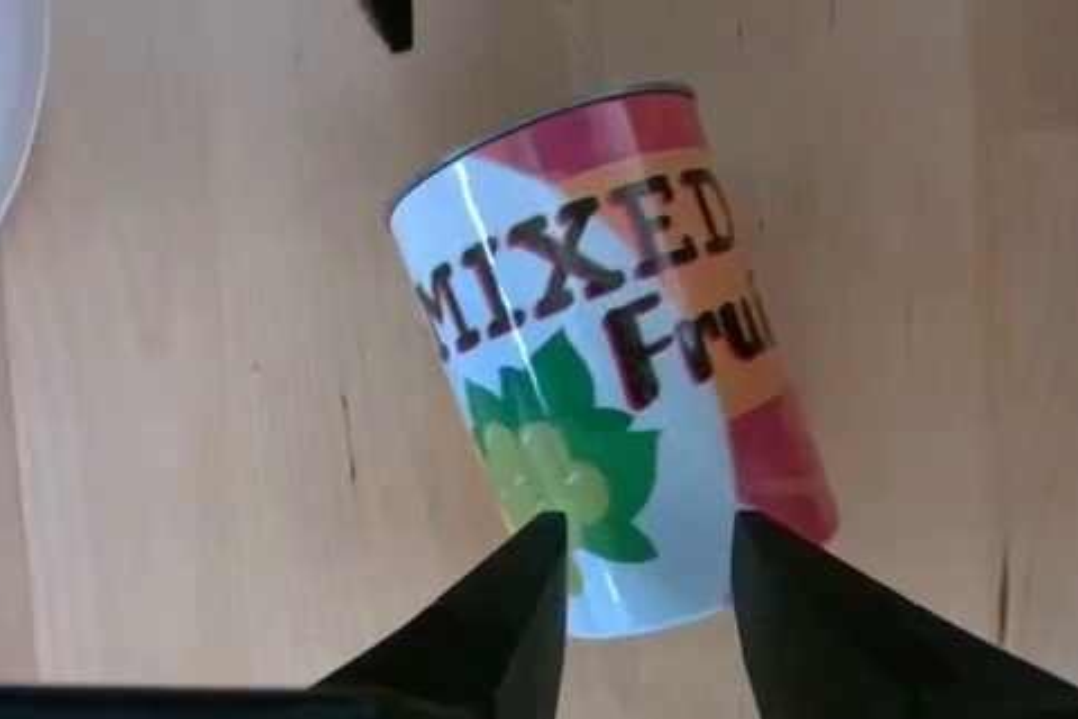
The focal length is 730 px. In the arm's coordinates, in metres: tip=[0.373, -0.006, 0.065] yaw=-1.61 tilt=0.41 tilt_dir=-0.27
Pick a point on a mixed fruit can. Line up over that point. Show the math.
Mixed fruit can: pixel (607, 380)
Where the gripper would land: (593, 504)
Offset right in the picture ~ -0.005 m
Offset up in the picture ~ 0.024 m
Picture right, in the arm's axes = (cos(yaw), sin(yaw)) = (cos(-1.61), sin(-1.61)) = (-0.039, -0.999)
Picture up, in the arm's axes = (-sin(yaw), cos(yaw)) = (0.999, -0.039)
Move = offset right * picture right + offset up * picture up = -0.005 * (-0.039, -0.999) + 0.024 * (0.999, -0.039) = (0.024, 0.004) m
Target = tip + move = (0.373, -0.006) + (0.024, 0.004) = (0.397, -0.002) m
Distance to move = sqrt(0.024**2 + 0.004**2) = 0.024 m
Lined up before the move (within 0.02 m)? 0.024 >= 0.02, so no
